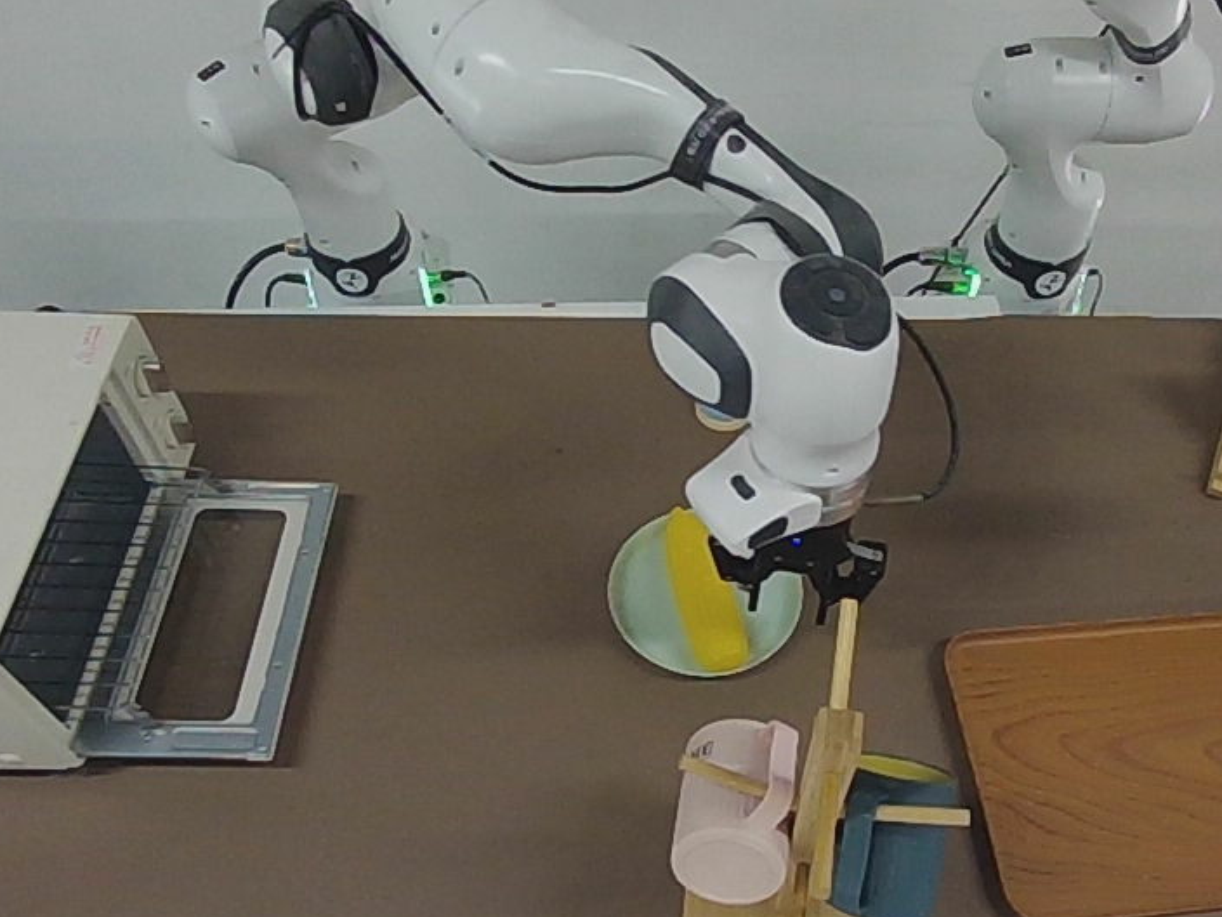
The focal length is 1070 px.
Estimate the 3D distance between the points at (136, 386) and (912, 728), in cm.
75.8
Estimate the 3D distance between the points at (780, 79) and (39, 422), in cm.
122.0
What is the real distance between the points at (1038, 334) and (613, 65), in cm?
68.8
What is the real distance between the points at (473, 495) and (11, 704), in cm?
44.1
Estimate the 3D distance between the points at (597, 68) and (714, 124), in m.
0.087
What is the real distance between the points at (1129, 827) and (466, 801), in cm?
55.7
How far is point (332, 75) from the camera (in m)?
0.795
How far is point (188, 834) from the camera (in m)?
0.880
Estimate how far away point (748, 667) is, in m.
0.970
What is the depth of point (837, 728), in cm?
58.5
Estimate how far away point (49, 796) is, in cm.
89.9
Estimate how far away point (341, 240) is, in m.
1.237
